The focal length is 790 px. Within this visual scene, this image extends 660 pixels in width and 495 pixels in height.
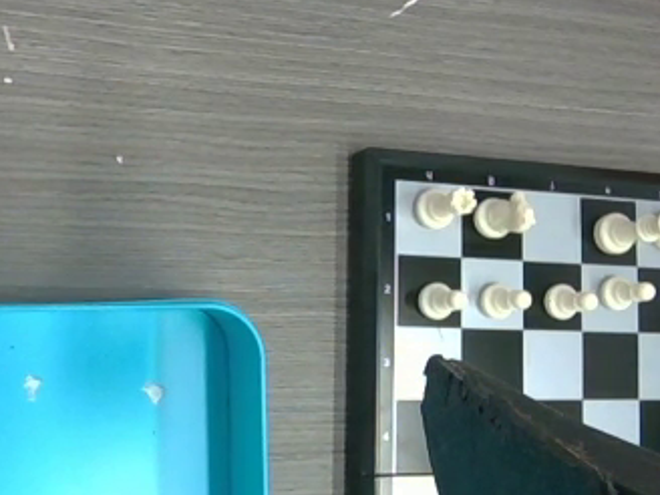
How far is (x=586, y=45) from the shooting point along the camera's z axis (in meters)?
0.425

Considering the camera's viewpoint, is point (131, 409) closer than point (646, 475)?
No

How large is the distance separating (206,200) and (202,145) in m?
0.024

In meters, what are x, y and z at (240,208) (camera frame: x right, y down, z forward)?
(-0.040, -0.017, 0.345)

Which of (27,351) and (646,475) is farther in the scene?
(27,351)

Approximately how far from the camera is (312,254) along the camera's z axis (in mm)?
355

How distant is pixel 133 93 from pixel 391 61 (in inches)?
4.86

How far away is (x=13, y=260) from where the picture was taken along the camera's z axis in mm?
305

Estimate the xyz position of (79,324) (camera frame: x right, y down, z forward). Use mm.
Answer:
(-103, 32, 313)

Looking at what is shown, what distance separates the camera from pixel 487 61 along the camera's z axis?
0.401m

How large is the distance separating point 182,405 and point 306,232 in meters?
0.094

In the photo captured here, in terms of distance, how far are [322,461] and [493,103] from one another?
0.622ft

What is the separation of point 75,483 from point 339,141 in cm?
18.8

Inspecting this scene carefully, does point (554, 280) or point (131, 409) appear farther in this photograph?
point (554, 280)

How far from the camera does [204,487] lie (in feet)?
1.072

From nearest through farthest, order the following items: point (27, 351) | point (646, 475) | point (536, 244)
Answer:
point (646, 475) < point (27, 351) < point (536, 244)

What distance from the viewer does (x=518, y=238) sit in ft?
1.237

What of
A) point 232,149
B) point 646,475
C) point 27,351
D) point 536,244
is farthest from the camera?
point 536,244

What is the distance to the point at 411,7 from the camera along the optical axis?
38.8 cm

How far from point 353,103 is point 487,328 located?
0.389 feet

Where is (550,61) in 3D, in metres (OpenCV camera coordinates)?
(0.107, -0.092, 0.415)

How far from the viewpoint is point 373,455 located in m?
0.339

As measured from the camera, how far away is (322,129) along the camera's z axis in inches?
14.31
